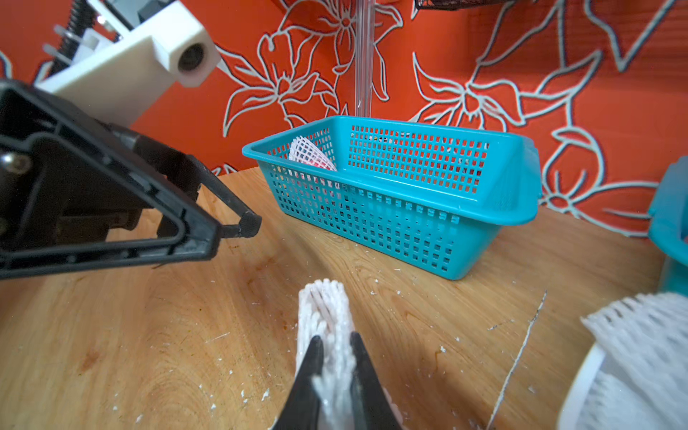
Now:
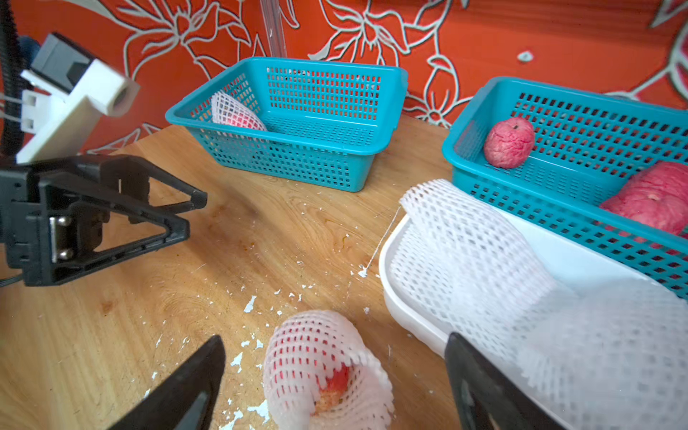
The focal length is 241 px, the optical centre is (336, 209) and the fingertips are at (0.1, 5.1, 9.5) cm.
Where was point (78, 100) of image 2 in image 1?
[139, 39]
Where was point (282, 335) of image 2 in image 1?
out of view
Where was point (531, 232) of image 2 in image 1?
out of view
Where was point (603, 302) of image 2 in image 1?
out of view
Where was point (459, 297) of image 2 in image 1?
out of view
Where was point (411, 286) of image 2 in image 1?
out of view
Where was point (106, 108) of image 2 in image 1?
[169, 61]
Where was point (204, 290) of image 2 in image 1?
[211, 379]
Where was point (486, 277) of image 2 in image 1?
out of view
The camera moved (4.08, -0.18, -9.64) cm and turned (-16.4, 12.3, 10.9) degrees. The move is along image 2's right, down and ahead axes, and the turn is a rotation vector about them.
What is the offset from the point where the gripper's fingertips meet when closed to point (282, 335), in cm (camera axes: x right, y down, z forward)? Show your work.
Same point in image 1: out of view, so can't triangulate
Estimated depth: about 16.4 cm
Right of the camera: about -3.7 cm
Down from the camera: about 8.0 cm
From the fingertips = (right, down, depth) - fingertips = (-3.7, 8.0, 16.4) - (0.1, 5.1, 9.5) = (-3.8, 2.9, 6.9) cm
Between the fingers? no
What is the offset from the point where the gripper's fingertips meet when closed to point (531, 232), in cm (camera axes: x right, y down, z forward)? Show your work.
Same point in image 1: out of view, so can't triangulate
Estimated depth: about 25.9 cm
Right of the camera: about 21.0 cm
Down from the camera: about 2.3 cm
From the fingertips = (right, down, depth) - fingertips = (21.0, 2.3, 25.9) - (0.1, 5.1, 9.5) = (20.9, -2.8, 16.4) cm
Between the fingers? no
